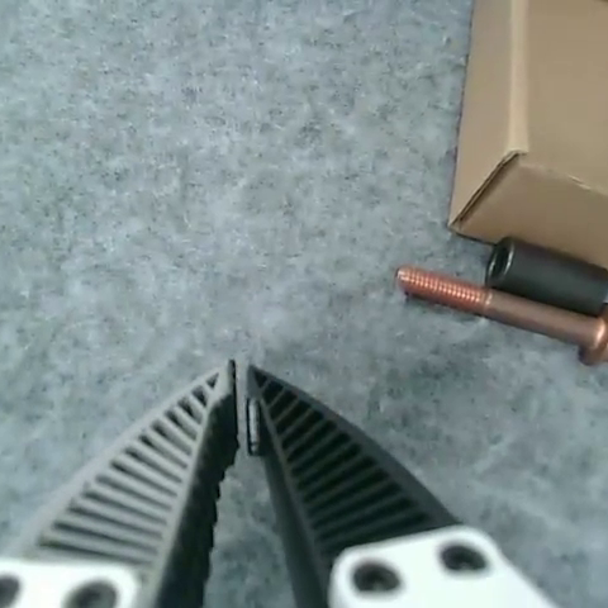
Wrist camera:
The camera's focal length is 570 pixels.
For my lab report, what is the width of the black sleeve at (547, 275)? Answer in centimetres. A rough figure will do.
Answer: 2
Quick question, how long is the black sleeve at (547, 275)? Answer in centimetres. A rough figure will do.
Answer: 4
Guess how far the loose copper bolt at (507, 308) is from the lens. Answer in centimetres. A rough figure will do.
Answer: 19
